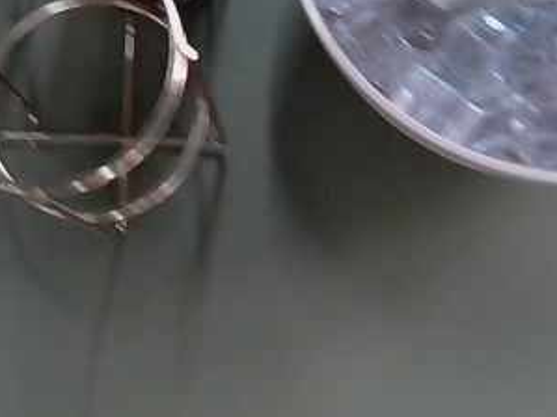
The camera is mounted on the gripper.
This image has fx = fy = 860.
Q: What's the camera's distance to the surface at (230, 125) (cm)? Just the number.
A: 38.5
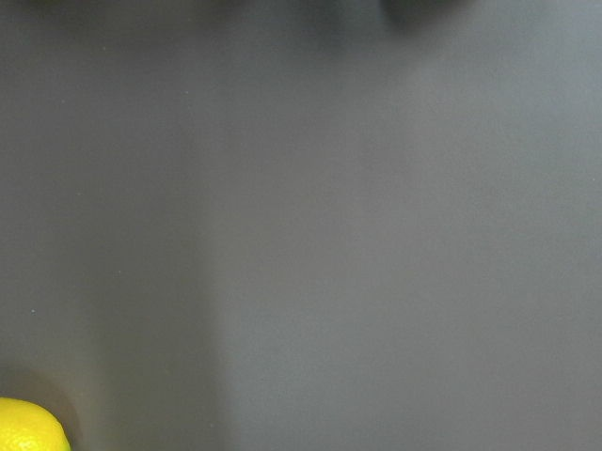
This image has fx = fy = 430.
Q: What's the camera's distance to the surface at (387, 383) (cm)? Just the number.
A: 34.8
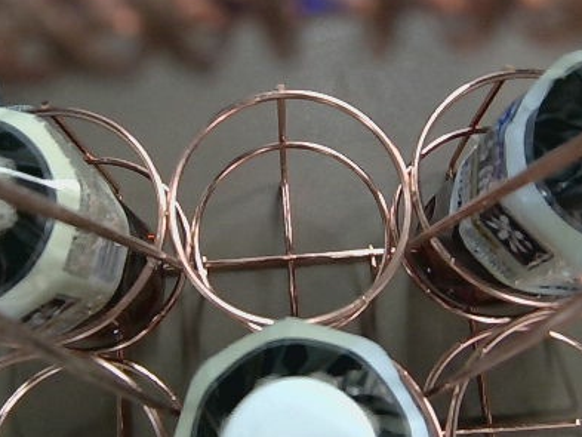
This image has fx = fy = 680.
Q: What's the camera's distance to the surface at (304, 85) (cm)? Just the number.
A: 37.7
